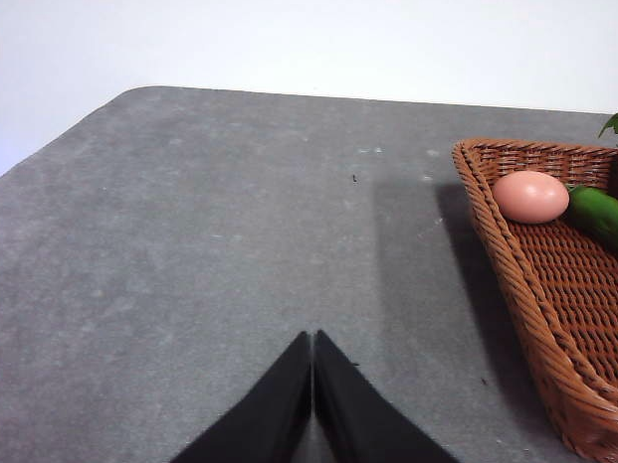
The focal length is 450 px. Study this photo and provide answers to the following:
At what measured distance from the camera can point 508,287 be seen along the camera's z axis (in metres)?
0.244

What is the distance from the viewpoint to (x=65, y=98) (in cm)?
73.6

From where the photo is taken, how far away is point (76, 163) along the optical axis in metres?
0.474

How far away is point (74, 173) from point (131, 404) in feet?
0.987

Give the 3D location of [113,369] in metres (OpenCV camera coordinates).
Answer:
(-0.109, 0.077, 0.254)

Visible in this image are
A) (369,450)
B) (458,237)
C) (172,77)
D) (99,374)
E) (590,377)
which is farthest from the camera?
(172,77)

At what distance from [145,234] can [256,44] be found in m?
0.426

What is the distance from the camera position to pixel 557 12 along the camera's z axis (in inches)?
25.01

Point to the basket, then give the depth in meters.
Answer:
(515, 265), 0.246 meters

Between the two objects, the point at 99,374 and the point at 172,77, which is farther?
the point at 172,77

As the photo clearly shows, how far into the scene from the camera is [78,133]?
54.6cm

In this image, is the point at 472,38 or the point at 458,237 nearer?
the point at 458,237

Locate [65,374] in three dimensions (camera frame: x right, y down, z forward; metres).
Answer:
(-0.134, 0.078, 0.250)

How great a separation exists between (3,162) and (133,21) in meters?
0.353

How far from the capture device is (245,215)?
40.2 centimetres

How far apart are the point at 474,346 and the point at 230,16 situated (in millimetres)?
584

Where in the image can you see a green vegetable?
(599, 216)

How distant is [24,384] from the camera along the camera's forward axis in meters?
0.243

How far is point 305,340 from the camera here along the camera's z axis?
0.376ft
